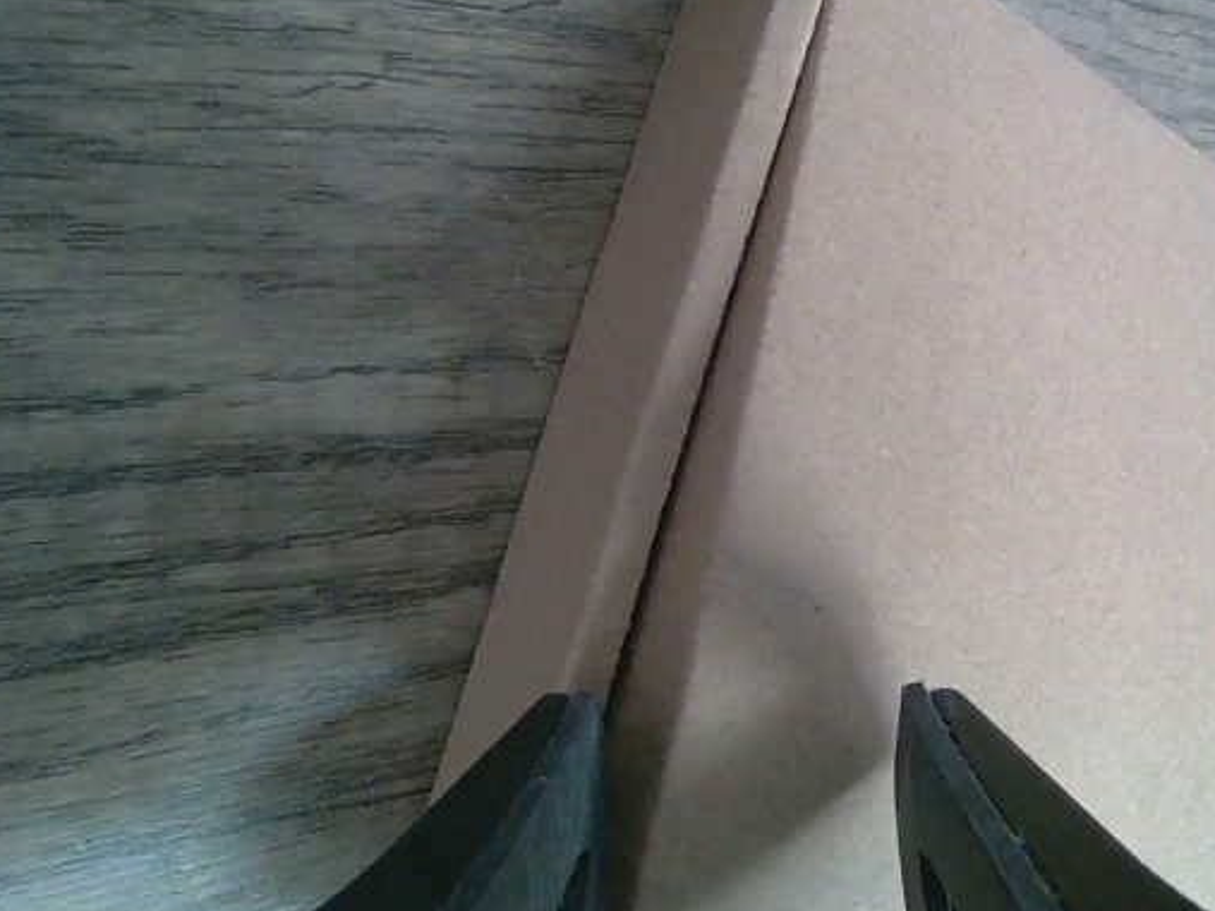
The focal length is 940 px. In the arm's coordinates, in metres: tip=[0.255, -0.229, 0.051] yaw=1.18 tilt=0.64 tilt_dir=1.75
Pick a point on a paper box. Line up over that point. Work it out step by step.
Paper box: pixel (959, 389)
Spot straight below the gripper: (753, 746)
Gap right in the image ≈ 0.031 m
Gap up in the image ≈ 0.034 m
Image right, in the arm's axes = (cos(yaw), sin(yaw)) = (cos(1.18), sin(1.18)) = (0.381, 0.925)
Image up, in the arm's axes = (-sin(yaw), cos(yaw)) = (-0.925, 0.381)
Move = gap right × image right + gap up × image up = 0.031 × (0.381, 0.925) + 0.034 × (-0.925, 0.381) = (-0.020, 0.042) m
Target = tip + move = (0.255, -0.229) + (-0.020, 0.042) = (0.235, -0.187) m
Length of the move = √((-0.020)² + 0.042²) = 0.047 m
Lined up before the move (within 0.02 m)? 0.047 ≥ 0.02, so no
